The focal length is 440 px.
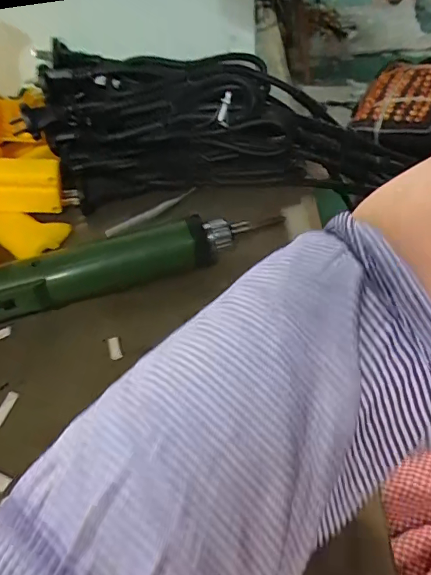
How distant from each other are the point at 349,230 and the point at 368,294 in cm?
2.4

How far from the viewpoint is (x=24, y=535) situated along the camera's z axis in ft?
0.370

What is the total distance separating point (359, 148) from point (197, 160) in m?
0.159

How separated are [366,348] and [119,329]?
0.721 ft

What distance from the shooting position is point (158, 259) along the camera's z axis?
1.107ft

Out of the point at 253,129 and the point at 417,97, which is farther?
the point at 417,97

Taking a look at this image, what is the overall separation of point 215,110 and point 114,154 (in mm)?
104

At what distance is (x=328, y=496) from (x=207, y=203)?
0.321 m

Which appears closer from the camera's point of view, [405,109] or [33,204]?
[33,204]

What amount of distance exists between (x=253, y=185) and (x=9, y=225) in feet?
0.736

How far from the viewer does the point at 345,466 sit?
13.3 centimetres

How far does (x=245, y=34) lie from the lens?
402 mm

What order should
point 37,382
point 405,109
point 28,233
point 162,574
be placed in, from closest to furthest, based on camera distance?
point 162,574, point 37,382, point 28,233, point 405,109

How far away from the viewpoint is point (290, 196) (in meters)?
0.413

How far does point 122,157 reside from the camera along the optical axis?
0.416m

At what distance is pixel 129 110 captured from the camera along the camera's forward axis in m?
0.418

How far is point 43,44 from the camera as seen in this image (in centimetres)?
39.6

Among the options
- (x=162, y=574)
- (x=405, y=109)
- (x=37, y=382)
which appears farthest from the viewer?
(x=405, y=109)

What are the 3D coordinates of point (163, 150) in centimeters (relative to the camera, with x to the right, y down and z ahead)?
(-4.8, -12.7, 41.0)

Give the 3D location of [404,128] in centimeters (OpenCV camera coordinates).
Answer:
(43.0, -36.1, 100.8)

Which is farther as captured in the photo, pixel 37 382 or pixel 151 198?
pixel 151 198

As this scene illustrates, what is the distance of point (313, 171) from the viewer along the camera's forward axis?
0.421 meters

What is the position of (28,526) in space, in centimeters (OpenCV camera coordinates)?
(-4.8, 6.1, 11.4)
